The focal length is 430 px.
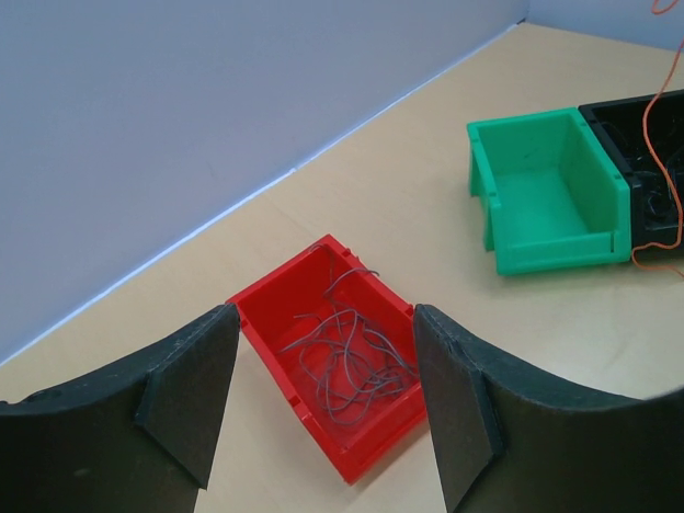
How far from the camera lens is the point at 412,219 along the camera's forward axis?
0.519 m

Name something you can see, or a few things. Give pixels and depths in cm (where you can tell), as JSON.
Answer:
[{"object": "red bin", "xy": [268, 314], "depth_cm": 41.0}, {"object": "orange cable", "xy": [646, 134]}, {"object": "green bin", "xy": [542, 194], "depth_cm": 49.8}]

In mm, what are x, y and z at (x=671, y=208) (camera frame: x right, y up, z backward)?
(337, 49, -435)

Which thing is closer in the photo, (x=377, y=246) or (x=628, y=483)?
(x=628, y=483)

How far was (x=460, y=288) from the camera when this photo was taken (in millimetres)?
441

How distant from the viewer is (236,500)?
347 mm

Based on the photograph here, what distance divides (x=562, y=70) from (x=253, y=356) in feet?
2.058

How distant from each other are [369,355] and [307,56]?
39.0cm

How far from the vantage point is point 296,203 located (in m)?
0.580

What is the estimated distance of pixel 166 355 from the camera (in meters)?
0.095

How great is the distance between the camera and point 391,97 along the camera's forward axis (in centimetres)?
69.6

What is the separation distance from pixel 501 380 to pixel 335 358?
34.2 centimetres

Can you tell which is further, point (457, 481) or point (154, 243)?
point (154, 243)

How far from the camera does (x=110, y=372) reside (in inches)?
3.42

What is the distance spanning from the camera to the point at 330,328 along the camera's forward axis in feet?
1.422

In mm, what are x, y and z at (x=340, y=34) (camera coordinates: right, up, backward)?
(-2, 295, -572)

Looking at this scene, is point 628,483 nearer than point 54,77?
Yes

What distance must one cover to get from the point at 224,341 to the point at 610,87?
2.282 ft
